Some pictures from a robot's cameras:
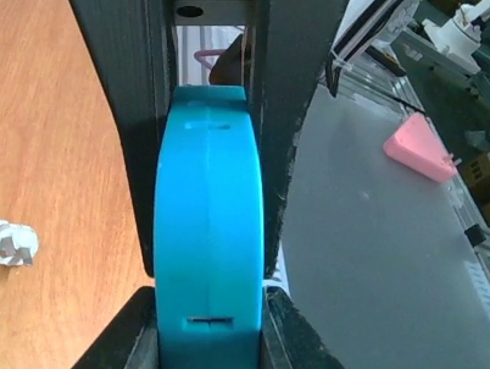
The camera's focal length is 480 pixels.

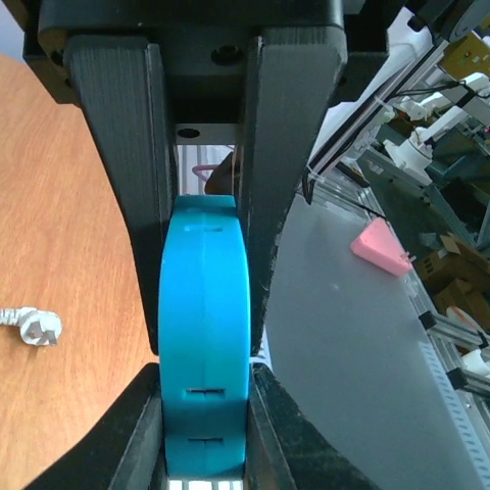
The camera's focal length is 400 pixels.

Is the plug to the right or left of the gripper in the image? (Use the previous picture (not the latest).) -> Left.
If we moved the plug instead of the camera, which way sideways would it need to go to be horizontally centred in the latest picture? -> Right.
